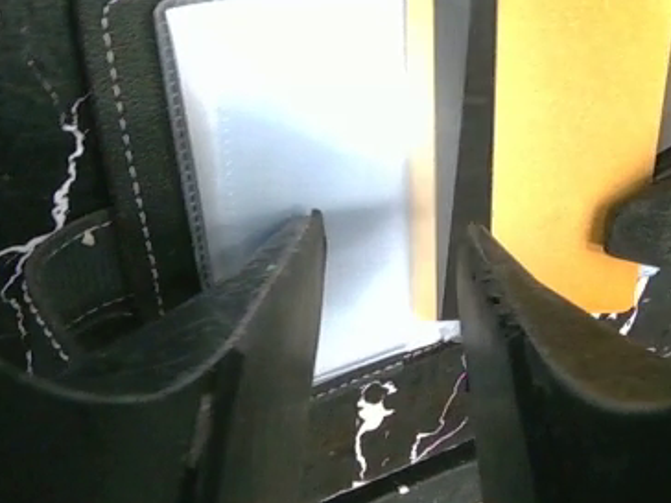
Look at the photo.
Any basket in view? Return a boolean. False
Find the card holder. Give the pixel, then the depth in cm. column 124, row 107, 13 centimeters
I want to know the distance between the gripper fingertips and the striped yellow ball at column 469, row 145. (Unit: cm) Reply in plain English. I'd need a view that shows the striped yellow ball, and this one doesn't.
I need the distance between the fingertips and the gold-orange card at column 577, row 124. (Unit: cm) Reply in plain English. The gap is 5 centimeters.
